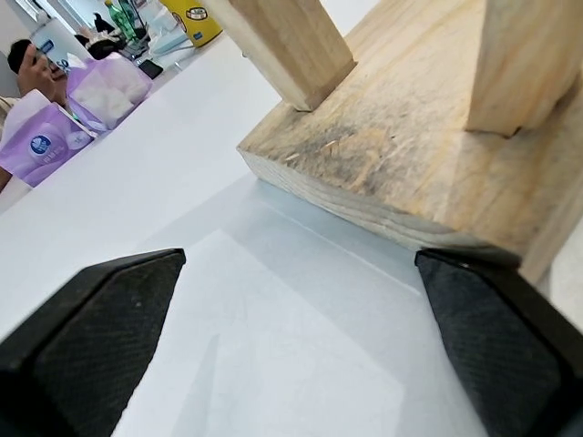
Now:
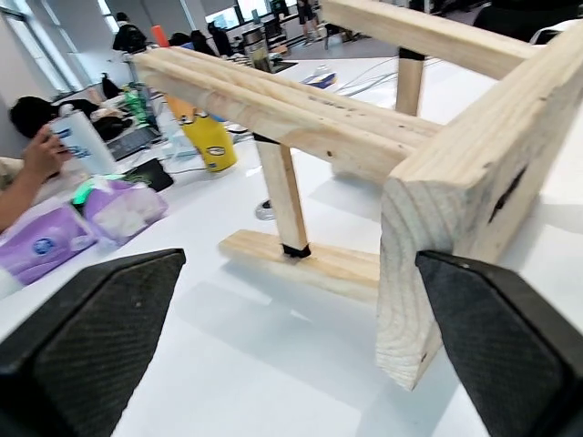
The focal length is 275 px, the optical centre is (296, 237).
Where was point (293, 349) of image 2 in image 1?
hidden
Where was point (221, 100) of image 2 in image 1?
out of view
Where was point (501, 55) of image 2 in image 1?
out of view
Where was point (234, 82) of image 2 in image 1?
out of view
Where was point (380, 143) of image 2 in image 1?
out of view
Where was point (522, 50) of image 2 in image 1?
out of view
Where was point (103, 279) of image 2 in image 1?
on the gripper
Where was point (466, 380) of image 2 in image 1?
on the gripper
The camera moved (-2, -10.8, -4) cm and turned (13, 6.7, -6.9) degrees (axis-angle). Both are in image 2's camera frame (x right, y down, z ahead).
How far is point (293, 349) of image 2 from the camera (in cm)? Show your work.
Same point in image 1: hidden, so can't triangulate
Depth by eye ≈ 21.2 cm
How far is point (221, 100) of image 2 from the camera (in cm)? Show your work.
Same point in image 1: out of view, so can't triangulate
Depth by eye ≈ 15.9 cm
